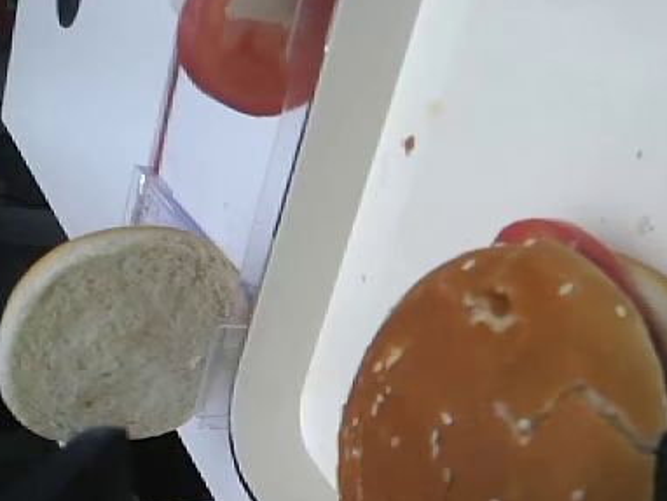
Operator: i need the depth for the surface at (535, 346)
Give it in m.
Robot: ~0.152 metres
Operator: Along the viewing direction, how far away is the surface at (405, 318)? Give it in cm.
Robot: ~18.1 centimetres
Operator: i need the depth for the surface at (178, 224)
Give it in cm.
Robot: ~42.5 centimetres
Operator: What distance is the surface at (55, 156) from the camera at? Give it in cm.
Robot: ~61.8 centimetres
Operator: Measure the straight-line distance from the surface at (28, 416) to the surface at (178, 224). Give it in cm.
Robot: ~13.1 centimetres
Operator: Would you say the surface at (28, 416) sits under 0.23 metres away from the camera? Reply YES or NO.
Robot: NO
